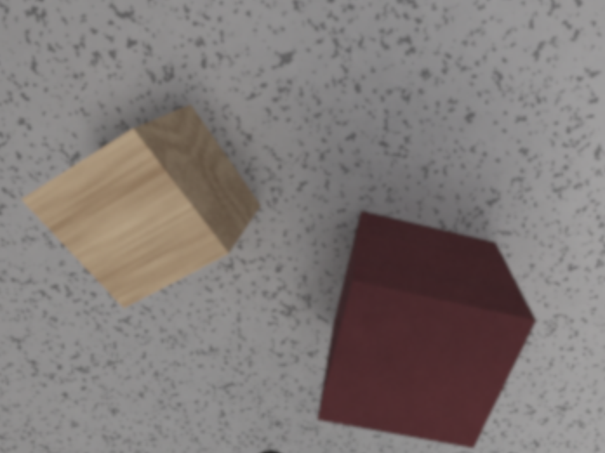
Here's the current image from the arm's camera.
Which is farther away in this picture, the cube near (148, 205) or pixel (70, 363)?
pixel (70, 363)
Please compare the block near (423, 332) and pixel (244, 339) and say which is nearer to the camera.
the block near (423, 332)
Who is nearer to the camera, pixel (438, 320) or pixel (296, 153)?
pixel (438, 320)
